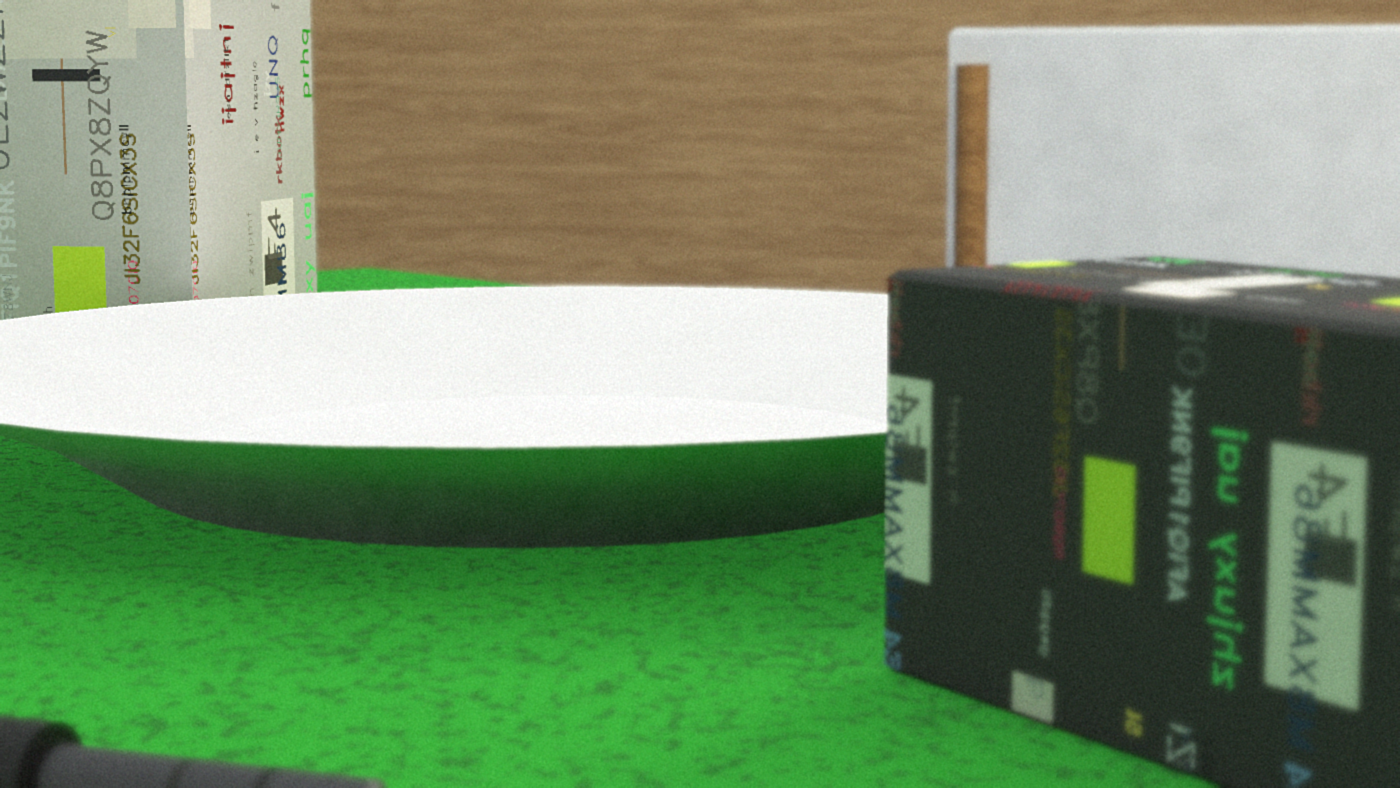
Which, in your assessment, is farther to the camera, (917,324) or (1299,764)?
(917,324)

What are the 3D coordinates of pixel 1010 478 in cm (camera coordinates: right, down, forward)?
(3.0, 0.8, 22.6)

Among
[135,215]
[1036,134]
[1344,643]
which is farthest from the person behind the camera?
[1036,134]

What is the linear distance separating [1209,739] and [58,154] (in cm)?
30.6

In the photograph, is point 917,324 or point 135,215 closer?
point 917,324

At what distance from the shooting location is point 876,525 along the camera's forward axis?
1.072ft

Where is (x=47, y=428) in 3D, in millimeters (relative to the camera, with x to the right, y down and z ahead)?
(-77, 4, 282)

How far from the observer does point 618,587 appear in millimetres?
287

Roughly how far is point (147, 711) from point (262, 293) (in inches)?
10.13

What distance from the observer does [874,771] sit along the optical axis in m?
0.211

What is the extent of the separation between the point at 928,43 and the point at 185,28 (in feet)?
11.347

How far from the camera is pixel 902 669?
0.243 m

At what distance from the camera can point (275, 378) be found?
1.380ft

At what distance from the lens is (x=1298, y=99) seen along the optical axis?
192.7cm

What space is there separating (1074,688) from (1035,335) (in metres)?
0.033

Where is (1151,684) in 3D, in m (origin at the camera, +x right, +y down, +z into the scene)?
(0.040, 0.026, 0.211)

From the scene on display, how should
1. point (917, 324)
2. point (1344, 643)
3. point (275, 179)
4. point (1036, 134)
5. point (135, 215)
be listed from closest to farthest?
point (1344, 643)
point (917, 324)
point (135, 215)
point (275, 179)
point (1036, 134)

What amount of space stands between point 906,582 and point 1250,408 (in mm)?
53

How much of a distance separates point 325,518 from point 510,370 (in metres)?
0.133

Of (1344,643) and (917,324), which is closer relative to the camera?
(1344,643)

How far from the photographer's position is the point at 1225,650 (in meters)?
0.203

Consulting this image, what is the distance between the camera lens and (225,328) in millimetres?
435

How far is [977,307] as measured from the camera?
0.750ft
